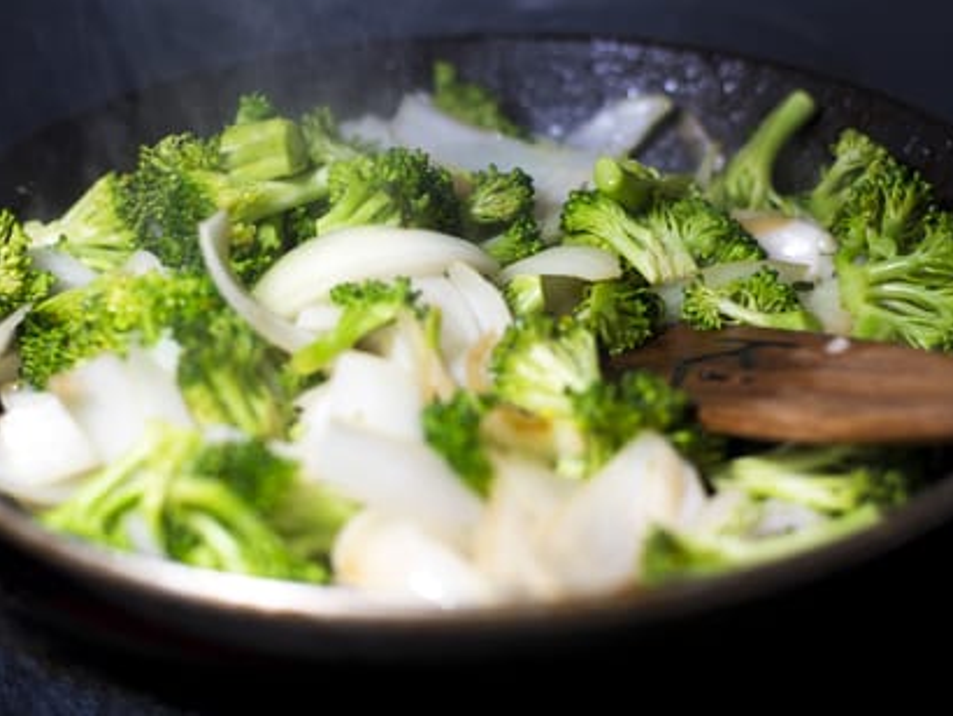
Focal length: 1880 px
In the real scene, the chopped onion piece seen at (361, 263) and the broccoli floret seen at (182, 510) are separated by 9 centimeters, point to point.
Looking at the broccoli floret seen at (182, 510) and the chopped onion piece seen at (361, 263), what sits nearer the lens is the broccoli floret.
